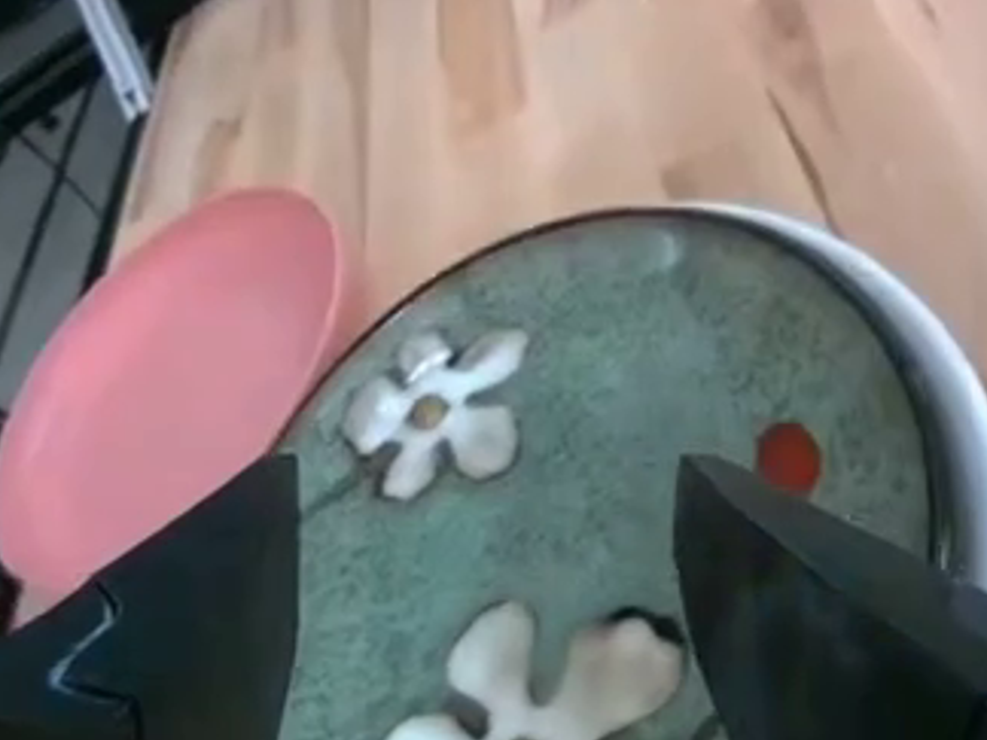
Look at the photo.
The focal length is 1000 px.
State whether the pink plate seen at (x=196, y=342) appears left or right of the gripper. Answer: left
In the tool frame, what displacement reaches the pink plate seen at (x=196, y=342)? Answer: 11.9 centimeters left, 10.7 centimeters down, 32.9 centimeters forward
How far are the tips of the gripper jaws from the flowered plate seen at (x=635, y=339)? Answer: 18.9 centimeters
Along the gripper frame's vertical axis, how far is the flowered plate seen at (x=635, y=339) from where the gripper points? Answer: 4.8 centimeters down
